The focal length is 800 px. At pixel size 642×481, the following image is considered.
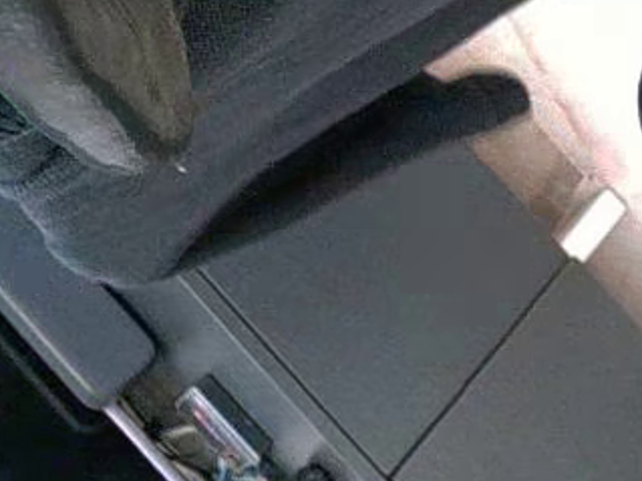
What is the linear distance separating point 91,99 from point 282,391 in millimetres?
578

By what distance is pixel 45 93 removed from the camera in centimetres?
7.6

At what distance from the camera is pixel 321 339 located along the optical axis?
66.4 centimetres

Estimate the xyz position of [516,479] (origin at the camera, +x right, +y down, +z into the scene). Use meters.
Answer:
(0.166, 0.204, 0.676)

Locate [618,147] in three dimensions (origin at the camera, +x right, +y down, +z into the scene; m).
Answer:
(0.369, -0.115, 0.959)

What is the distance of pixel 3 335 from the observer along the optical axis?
81.9cm

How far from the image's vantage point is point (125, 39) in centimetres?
8.0

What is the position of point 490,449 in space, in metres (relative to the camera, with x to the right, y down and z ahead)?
(0.145, 0.179, 0.680)

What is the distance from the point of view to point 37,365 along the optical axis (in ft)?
2.706

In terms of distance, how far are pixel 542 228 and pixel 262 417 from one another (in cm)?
34.1

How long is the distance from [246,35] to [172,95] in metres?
0.030

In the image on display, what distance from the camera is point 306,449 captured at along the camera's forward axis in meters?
0.675

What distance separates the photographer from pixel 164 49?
0.090 metres

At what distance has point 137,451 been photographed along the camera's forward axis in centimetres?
83.0

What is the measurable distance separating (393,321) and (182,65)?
61.5cm

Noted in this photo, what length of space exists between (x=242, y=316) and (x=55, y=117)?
0.570 m

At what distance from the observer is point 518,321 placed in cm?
75.5

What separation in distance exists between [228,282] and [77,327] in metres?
0.173
